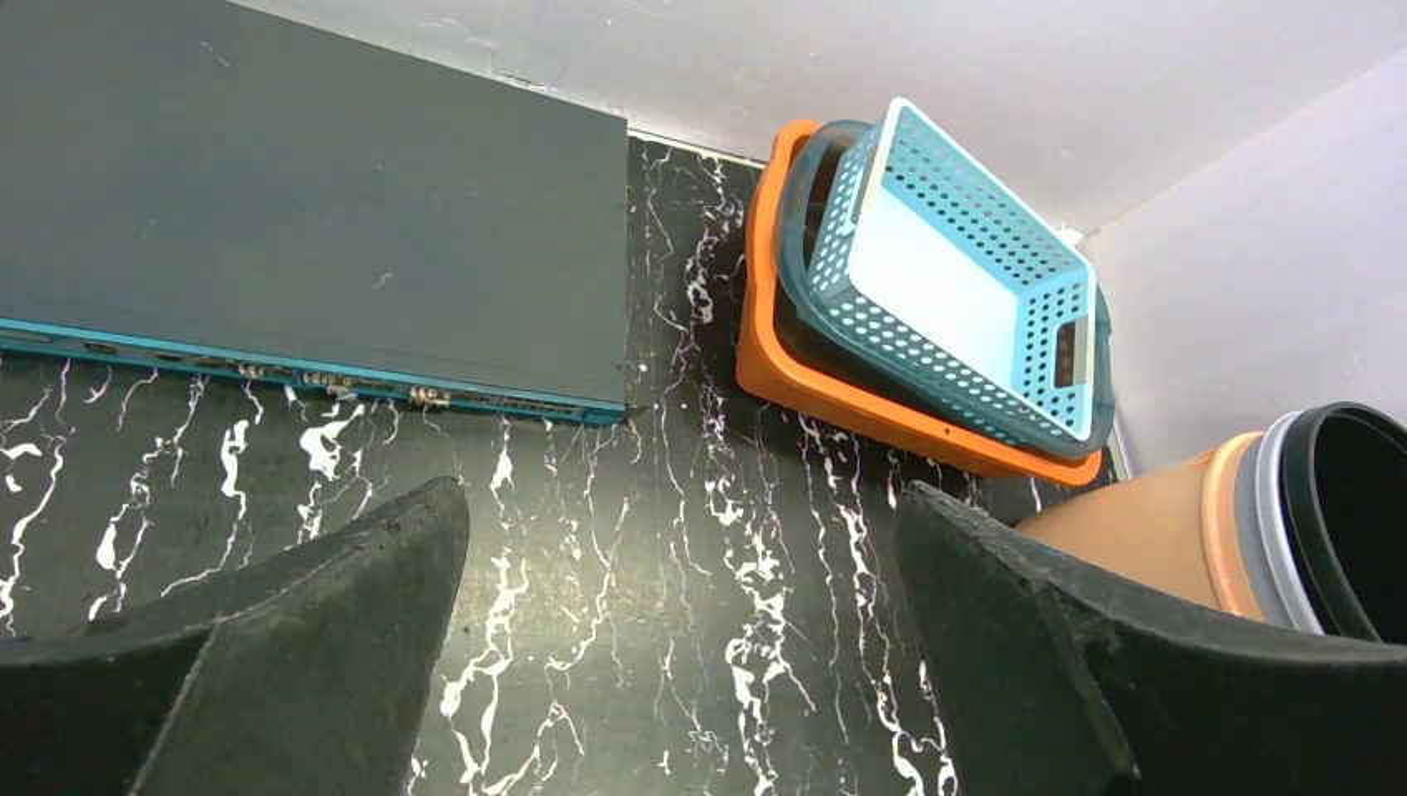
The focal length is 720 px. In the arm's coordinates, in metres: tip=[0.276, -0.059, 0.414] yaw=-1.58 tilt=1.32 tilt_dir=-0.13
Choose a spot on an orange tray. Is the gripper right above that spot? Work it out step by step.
Orange tray: at (778, 380)
Where the gripper would land: (432, 649)
Offset right in the picture ≈ 0.229 m
Offset up in the picture ≈ 0.212 m
Picture right, in the arm's axes = (cos(yaw), sin(yaw)) = (cos(-1.58), sin(-1.58)) = (-0.009, -1.000)
Picture up, in the arm's axes = (-sin(yaw), cos(yaw)) = (1.000, -0.009)
Move = offset right · picture right + offset up · picture up = 0.229 · (-0.009, -1.000) + 0.212 · (1.000, -0.009) = (0.210, -0.231) m
Goal = tip + move = (0.276, -0.059) + (0.210, -0.231) = (0.486, -0.290) m
Length of the move = √(0.210² + (-0.231)²) = 0.312 m
Lined up (within 0.02 m)? 0.312 ≥ 0.02, so no
